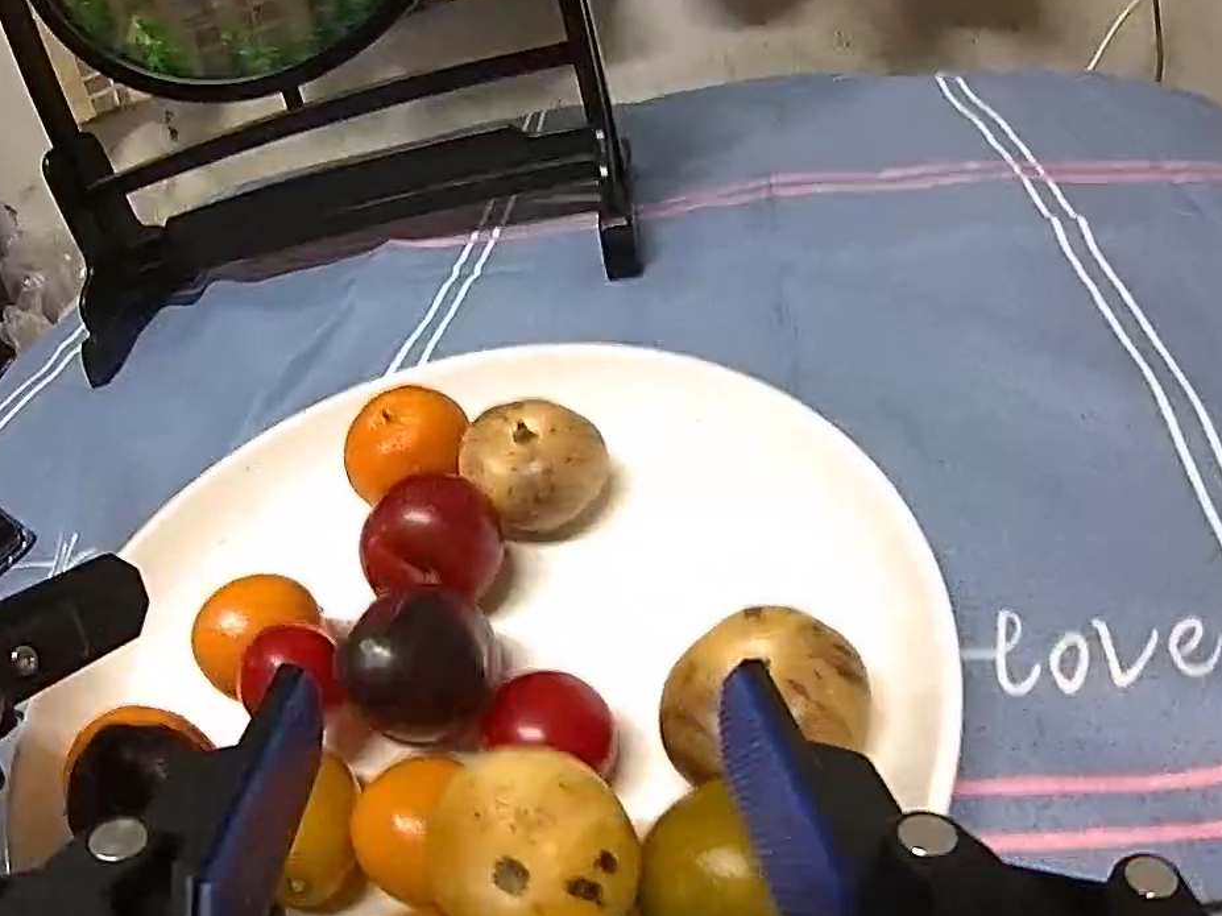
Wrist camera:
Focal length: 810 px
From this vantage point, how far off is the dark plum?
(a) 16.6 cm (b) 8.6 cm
a

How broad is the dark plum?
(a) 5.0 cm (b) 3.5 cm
b

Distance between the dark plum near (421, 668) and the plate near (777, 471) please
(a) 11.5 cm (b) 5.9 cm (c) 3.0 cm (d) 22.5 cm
a

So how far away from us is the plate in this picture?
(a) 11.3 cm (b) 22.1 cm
b

